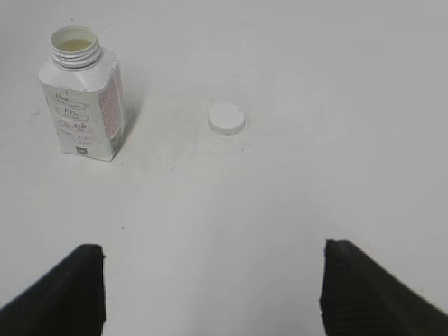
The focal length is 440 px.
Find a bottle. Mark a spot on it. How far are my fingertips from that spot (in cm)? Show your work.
Where the fingertips would meet: at (216, 275), depth ≈ 12.1 cm
Bottle: at (80, 81), depth ≈ 35.8 cm
Forward = object depth − fingertip depth = 35.8 − 12.1 = 23.7 cm
Right of the fingertips ≈ -11.1 cm
Down from the fingertips ≈ -10.6 cm
Straight-line distance = √(forward² + right² + down²) = √(23.7² + (-11.1)² + (-10.6)²) = 28.2 cm
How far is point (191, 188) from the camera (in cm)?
42.0
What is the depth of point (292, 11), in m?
0.599
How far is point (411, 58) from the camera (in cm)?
55.2
